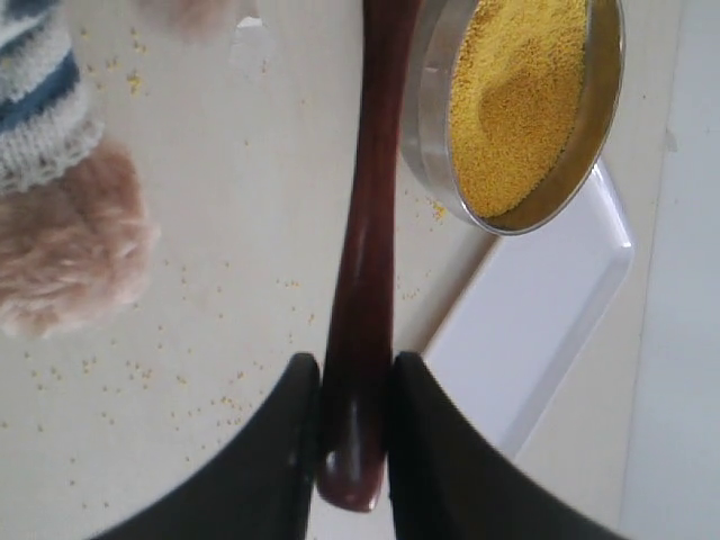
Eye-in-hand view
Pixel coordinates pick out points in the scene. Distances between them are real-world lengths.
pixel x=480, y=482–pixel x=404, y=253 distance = 268 mm.
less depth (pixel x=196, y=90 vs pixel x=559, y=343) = Pixel x=196, y=90.
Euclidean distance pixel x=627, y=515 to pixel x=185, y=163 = 768 mm.
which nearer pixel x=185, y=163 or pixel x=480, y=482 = Pixel x=480, y=482.
